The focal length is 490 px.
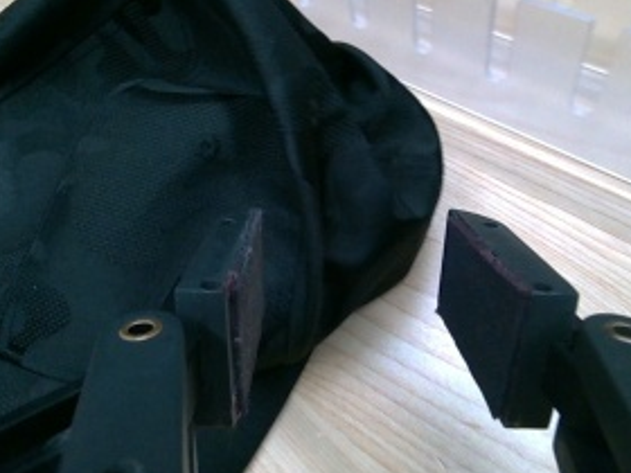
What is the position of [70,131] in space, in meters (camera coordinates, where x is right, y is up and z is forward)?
(-0.100, 0.043, 0.199)

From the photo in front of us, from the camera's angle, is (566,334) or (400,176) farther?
(400,176)

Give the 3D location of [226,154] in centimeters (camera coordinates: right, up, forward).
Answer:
(-3.0, 2.7, 16.2)

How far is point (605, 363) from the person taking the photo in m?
0.064

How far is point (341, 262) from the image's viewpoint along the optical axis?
6.34 inches

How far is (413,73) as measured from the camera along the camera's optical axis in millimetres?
255

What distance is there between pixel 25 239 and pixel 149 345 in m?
0.137

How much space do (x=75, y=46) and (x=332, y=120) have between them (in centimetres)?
12.0

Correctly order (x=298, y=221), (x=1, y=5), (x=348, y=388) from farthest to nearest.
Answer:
(x=1, y=5)
(x=348, y=388)
(x=298, y=221)

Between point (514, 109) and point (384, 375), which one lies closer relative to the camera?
point (384, 375)

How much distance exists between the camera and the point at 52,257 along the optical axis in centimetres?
15.8

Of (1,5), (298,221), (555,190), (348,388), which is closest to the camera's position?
(298,221)

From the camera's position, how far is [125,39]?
196 millimetres

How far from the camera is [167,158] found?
0.525ft

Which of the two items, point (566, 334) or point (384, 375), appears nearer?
point (566, 334)

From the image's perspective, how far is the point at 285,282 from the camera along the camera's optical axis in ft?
0.504

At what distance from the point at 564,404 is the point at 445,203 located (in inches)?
6.12

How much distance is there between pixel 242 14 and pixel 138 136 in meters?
0.052

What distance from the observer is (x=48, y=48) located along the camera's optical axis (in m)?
0.199

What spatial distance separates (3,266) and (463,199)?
7.35 inches

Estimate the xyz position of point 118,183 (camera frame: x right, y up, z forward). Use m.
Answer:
(-0.064, 0.017, 0.158)

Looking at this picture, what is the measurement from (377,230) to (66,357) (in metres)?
0.109

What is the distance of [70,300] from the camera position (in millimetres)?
157
